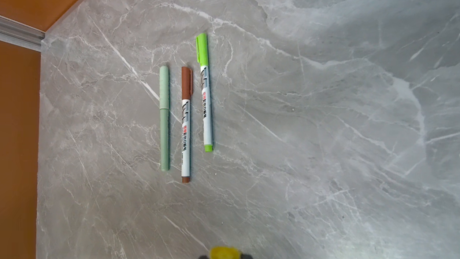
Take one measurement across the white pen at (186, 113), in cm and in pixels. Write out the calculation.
True size: about 14.0 cm
Edges: (186, 182), (187, 67)
Size in pixels = sqrt((187 - 186)^2 + (182 - 67)^2) = 115 px
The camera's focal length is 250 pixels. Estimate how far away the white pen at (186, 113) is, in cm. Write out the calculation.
Distance from the camera = focal length * true size / size in pixels = 250 * 14.0 / 115 = 30.4 cm
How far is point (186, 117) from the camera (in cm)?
32.2
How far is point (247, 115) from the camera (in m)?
0.278
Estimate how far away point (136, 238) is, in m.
0.368
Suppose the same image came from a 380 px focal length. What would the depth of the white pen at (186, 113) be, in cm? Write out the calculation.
Distance from the camera = focal length * true size / size in pixels = 380 * 14.0 / 115 = 46.3 cm
